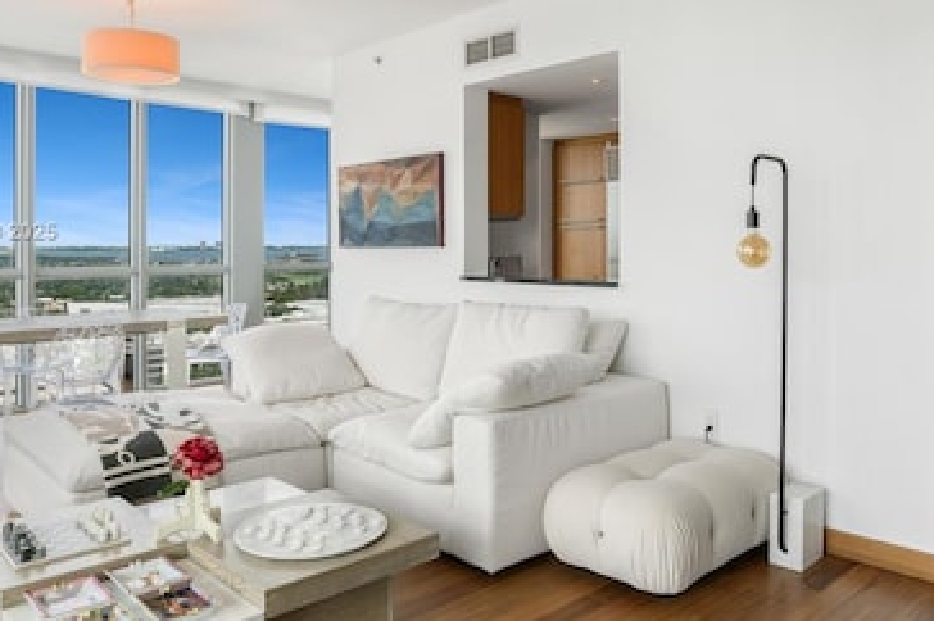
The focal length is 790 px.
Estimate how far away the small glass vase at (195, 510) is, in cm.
242.2
